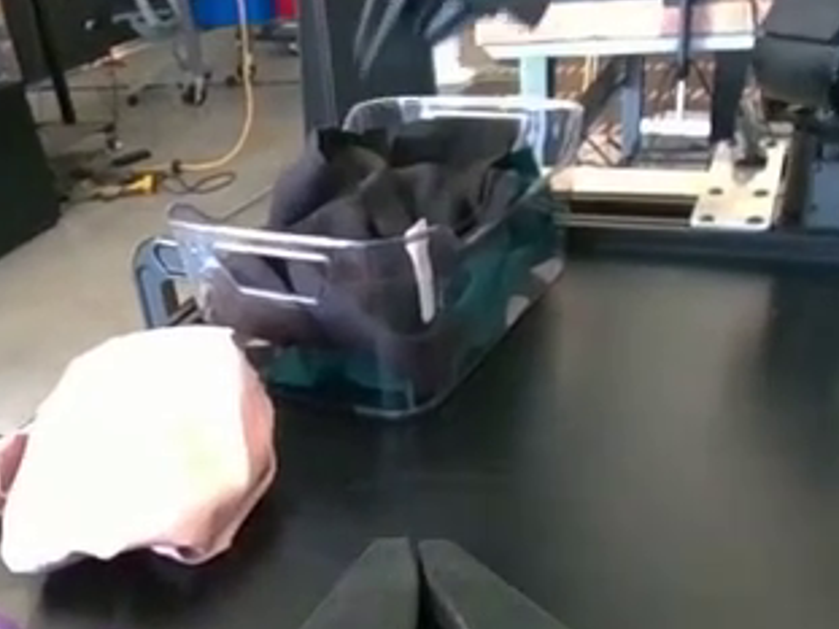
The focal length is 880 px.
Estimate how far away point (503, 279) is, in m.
0.499
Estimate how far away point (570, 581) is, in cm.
35.5
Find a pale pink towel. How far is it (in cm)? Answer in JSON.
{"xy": [133, 468], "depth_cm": 39.1}
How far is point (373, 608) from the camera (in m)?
0.084
